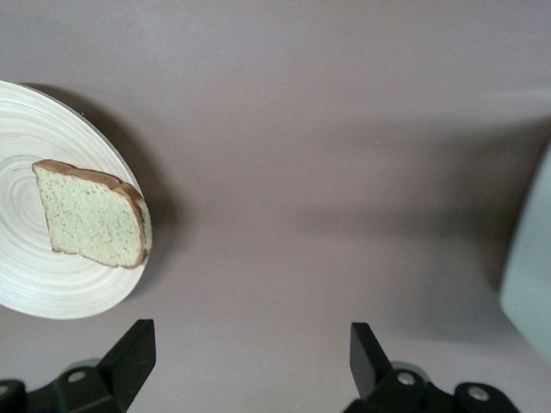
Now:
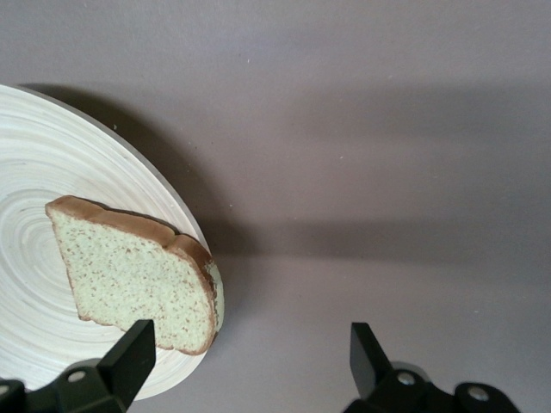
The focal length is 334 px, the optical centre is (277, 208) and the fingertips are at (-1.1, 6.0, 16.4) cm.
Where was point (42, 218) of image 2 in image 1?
[29, 176]
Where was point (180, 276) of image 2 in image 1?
[120, 208]
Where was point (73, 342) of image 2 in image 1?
[47, 274]
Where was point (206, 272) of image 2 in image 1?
[137, 205]
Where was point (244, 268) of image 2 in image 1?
[172, 216]
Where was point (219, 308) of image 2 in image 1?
[147, 231]
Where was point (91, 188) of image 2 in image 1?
[64, 154]
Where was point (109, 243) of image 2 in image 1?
[75, 188]
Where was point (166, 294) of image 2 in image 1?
[112, 223]
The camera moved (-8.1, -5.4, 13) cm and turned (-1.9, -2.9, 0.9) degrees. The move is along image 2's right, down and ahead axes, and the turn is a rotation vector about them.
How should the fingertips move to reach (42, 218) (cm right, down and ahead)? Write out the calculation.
In image 1: (29, 176)
Lens distortion: small
Without the rotation = (29, 176) rotated by (1.9, 2.9, -0.9) degrees = (53, 170)
Shift in y = 170 - 218 = -48 px
Pixels from centre = 170 - 208 = -38 px
Depth = (focal length * move down - pixels from centre * move ahead) / shift = (334 * (-5.4) - (-38) * 13) / (-48) = (-1803.6 - (-494)) / (-48) = -1309.6 / (-48) = 27.3 cm
Right of the camera: about -19.5 cm
Down from the camera: about 0.9 cm
Offset = (right, down, depth) - fingertips = (-19.5, 0.9, 27.3) - (-1.1, 6.0, 16.4) = (-18.4, -5.1, 10.9) cm
Is that point where the fingertips would close? no
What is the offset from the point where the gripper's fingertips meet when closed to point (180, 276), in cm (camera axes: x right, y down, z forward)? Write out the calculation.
In image 1: (120, 208)
Lens distortion: small
Without the rotation = (120, 208) rotated by (1.9, 2.9, -0.9) degrees = (140, 199)
Shift in y = 199 - 276 = -77 px
Pixels from centre = 199 - 208 = -9 px
Depth = (focal length * move down - pixels from centre * move ahead) / shift = (334 * (-5.4) - (-9) * 13) / (-77) = (-1803.6 - (-117)) / (-77) = -1686.6 / (-77) = 21.9 cm
Right of the camera = (x - centre x) * depth / focal length = (180 - 277) * 21.9 / 334 = -6.4 cm
Down from the camera = (y - centre y) * depth / focal length = (276 - 208) * 21.9 / 334 = 4.5 cm
Offset = (right, down, depth) - fingertips = (-6.4, 4.5, 21.9) - (-1.1, 6.0, 16.4) = (-5.3, -1.5, 5.5) cm
Is that point where the fingertips would close? no
